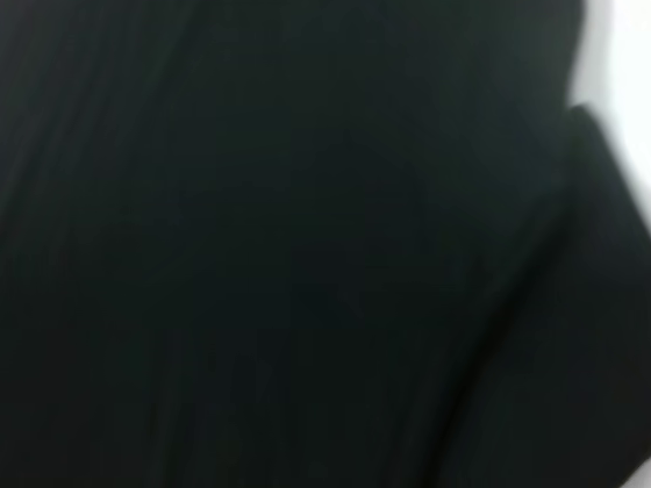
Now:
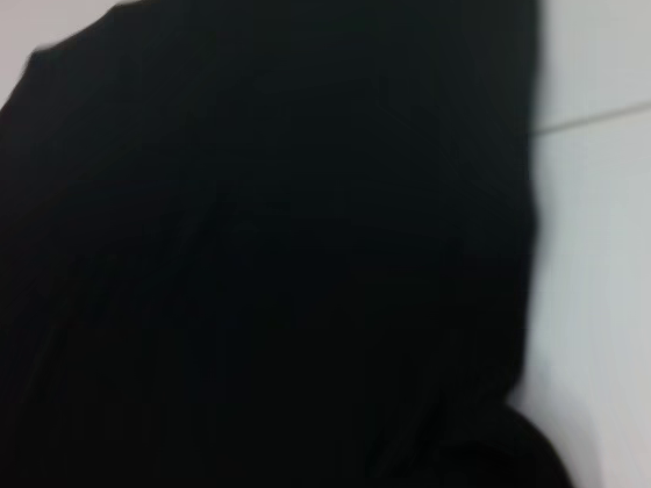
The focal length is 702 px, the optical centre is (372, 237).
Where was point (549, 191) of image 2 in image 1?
out of view
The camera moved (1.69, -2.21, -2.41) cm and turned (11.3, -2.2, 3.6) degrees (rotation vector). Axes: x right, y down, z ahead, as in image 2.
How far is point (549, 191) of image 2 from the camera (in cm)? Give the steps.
In image 1: out of view, so can't triangulate
Estimated depth ~ 30.9 cm
